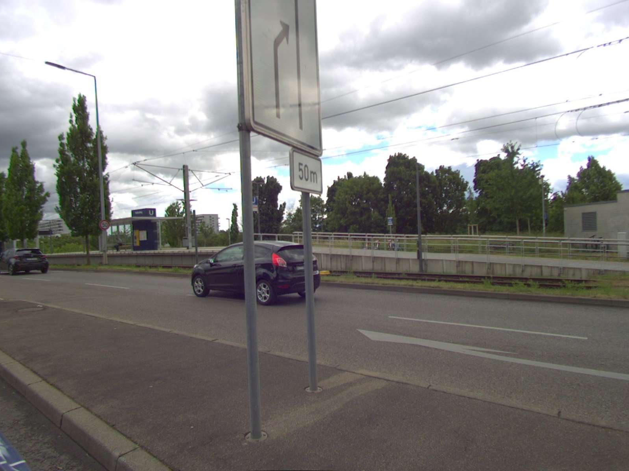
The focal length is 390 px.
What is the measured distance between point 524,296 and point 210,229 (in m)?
44.5

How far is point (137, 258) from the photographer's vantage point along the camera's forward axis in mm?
30710

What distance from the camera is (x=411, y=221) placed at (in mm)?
47859

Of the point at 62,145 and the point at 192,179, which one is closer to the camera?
the point at 62,145

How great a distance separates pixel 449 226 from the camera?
46.0 metres

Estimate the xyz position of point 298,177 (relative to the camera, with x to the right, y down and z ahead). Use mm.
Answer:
(-127, -458, 3201)

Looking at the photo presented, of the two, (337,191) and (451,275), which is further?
(337,191)

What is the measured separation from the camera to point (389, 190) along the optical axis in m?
44.2

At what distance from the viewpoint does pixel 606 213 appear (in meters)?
27.2

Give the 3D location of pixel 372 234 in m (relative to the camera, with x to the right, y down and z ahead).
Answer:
(3.37, -0.06, 22.85)

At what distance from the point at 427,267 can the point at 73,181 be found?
2118 cm

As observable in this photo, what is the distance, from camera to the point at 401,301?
9.13m

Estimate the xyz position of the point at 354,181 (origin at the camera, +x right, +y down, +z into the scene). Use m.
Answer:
(4.37, -5.74, 43.04)

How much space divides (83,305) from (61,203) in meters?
18.2

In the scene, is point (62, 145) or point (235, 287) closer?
point (235, 287)

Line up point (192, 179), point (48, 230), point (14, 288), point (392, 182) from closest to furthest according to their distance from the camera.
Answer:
point (14, 288)
point (192, 179)
point (392, 182)
point (48, 230)

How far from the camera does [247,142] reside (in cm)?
263

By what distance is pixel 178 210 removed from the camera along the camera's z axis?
50.5 m

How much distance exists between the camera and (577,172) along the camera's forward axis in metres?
42.3

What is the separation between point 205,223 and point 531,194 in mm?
36107

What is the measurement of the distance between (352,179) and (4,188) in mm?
33231

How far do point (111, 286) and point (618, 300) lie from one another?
14265 millimetres

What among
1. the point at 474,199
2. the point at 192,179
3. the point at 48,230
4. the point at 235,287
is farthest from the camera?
the point at 48,230
